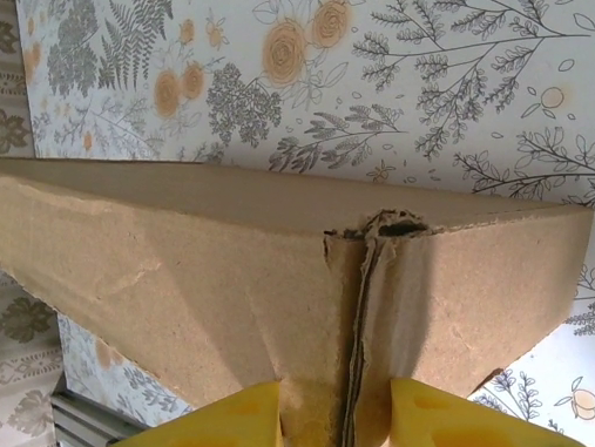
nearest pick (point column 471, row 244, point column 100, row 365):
Point column 471, row 244
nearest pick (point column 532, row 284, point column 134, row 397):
Point column 532, row 284
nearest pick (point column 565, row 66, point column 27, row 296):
Point column 565, row 66
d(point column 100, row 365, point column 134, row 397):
0.09 metres
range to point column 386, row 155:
0.25 metres
